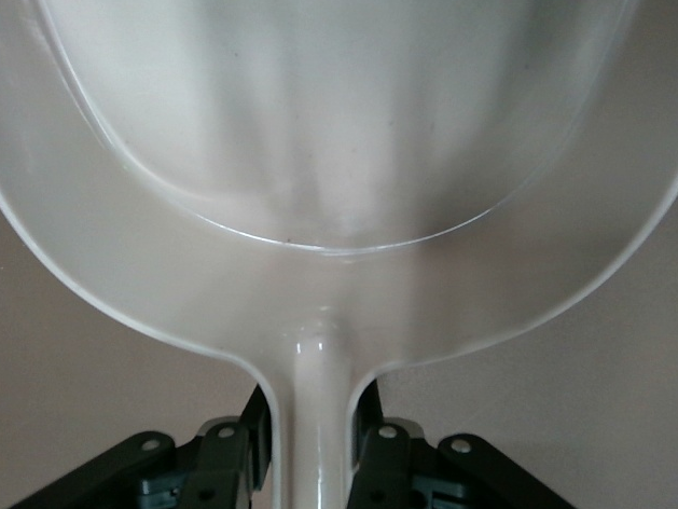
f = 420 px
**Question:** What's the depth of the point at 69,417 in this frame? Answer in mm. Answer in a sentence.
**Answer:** From the viewpoint of this photo, the point at 69,417 is 243 mm away.

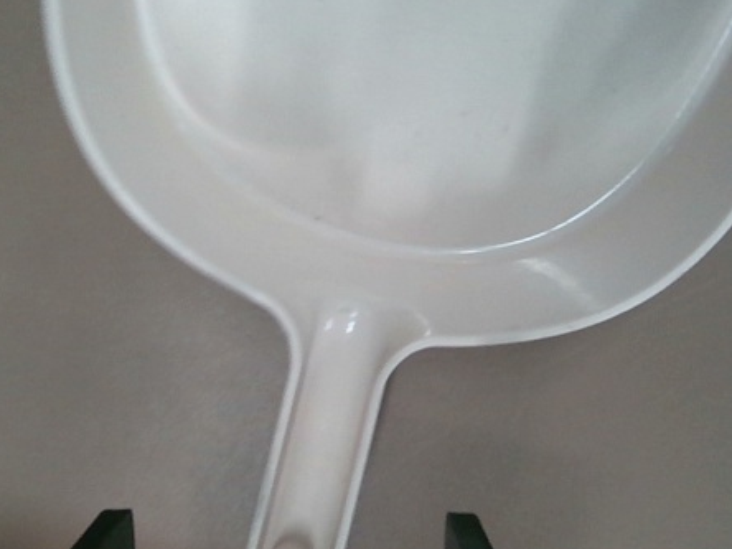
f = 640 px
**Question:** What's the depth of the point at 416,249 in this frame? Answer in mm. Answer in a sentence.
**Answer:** From the viewpoint of this photo, the point at 416,249 is 245 mm away.

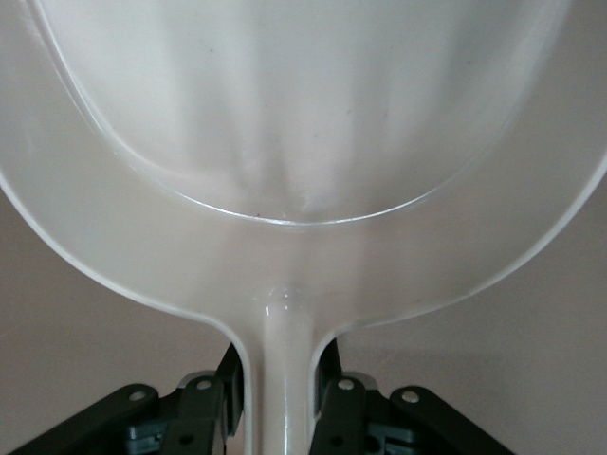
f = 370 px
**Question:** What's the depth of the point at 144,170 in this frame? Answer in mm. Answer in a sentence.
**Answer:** From the viewpoint of this photo, the point at 144,170 is 170 mm away.

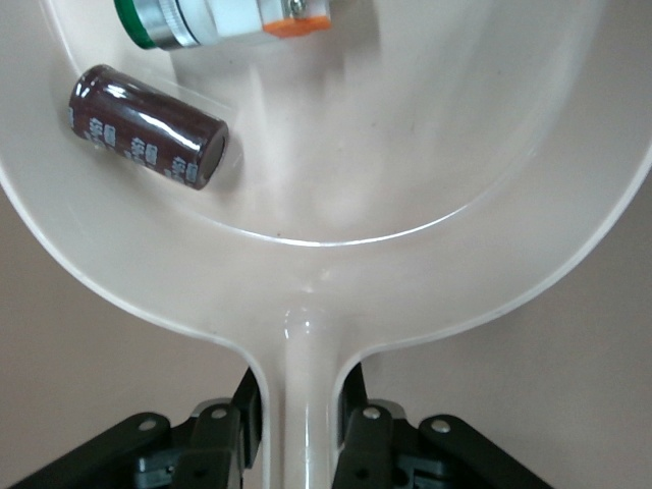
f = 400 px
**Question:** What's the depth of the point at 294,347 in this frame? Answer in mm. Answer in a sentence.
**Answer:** From the viewpoint of this photo, the point at 294,347 is 141 mm away.

